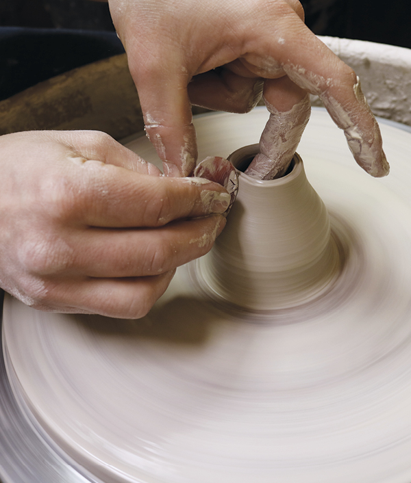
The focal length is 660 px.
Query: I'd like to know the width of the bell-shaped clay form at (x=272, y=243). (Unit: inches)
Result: Roughly 3.1 inches
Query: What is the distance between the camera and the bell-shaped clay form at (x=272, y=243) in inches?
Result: Roughly 12.7 inches
